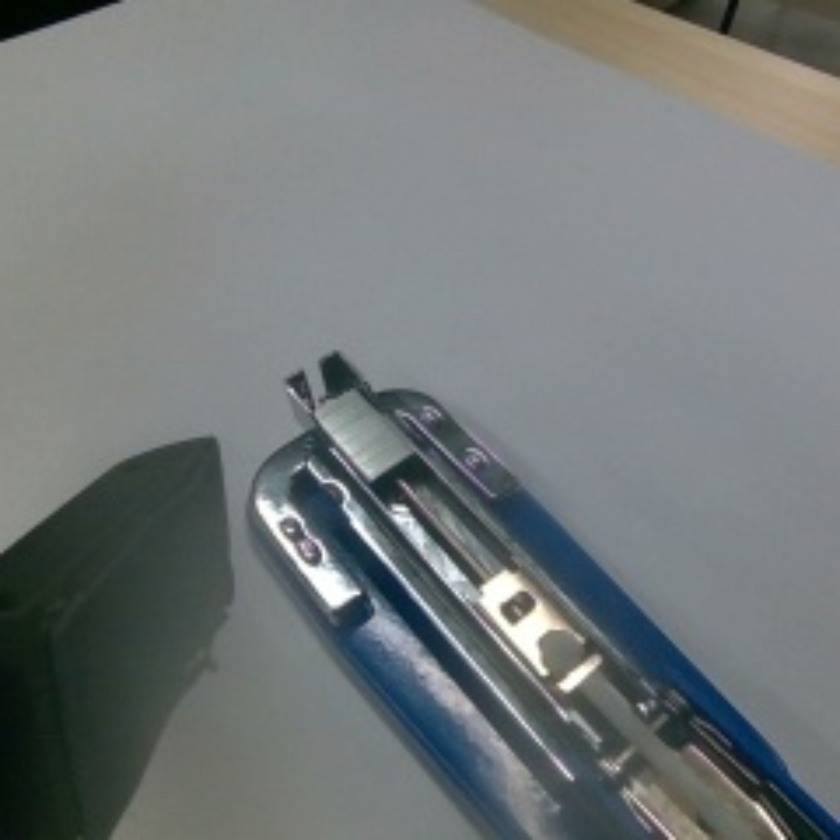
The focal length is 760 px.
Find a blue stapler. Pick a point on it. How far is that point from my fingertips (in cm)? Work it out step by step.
Where the fingertips would meet: pixel (556, 463), depth ≈ 11.2 cm
Blue stapler: pixel (586, 743), depth ≈ 12.6 cm
Ahead = object depth - fingertip depth = 12.6 - 11.2 = 1.4 cm
Right of the fingertips ≈ 0.6 cm
Down from the fingertips ≈ 4.7 cm
Distance = sqrt(ahead^2 + right^2 + down^2) = sqrt(1.4^2 + 0.6^2 + 4.7^2) = 4.9 cm
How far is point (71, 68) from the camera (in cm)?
35.8
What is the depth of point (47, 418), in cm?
21.8
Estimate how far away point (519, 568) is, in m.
0.15
